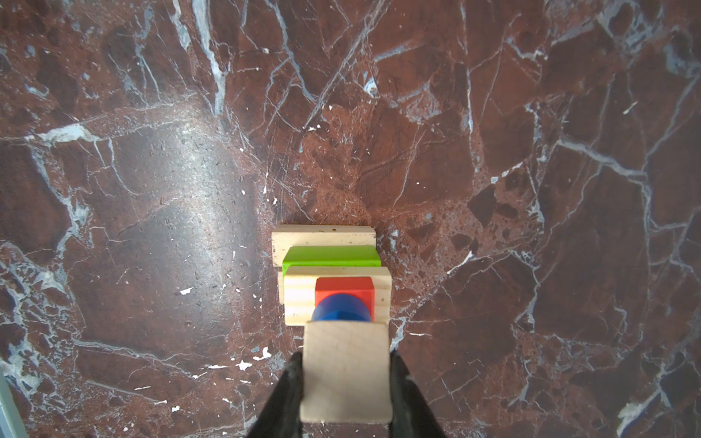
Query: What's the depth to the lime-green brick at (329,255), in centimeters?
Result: 15.8
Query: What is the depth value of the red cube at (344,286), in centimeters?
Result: 12.4
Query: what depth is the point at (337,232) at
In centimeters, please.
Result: 17.8
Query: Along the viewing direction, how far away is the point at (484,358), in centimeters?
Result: 23.5
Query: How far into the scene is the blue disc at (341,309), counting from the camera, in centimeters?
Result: 10.6
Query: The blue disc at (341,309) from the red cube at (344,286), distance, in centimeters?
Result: 1.9
